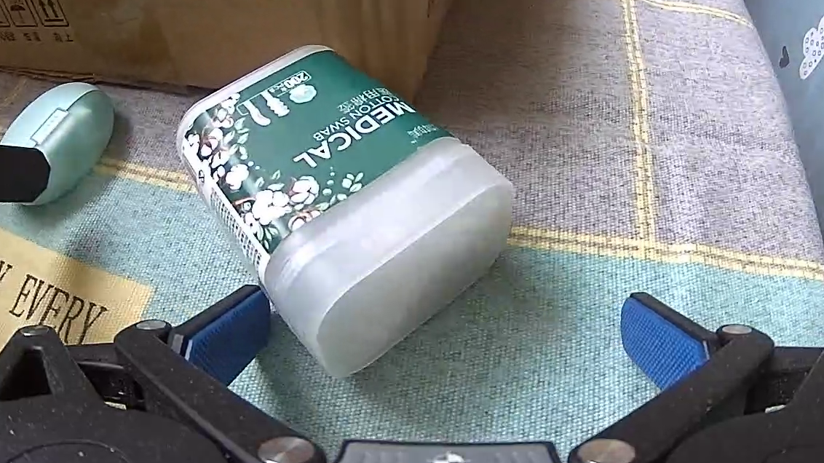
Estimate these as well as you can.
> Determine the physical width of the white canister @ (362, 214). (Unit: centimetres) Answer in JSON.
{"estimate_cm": 5.8}
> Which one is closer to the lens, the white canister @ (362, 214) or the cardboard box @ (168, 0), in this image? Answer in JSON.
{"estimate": "white canister"}
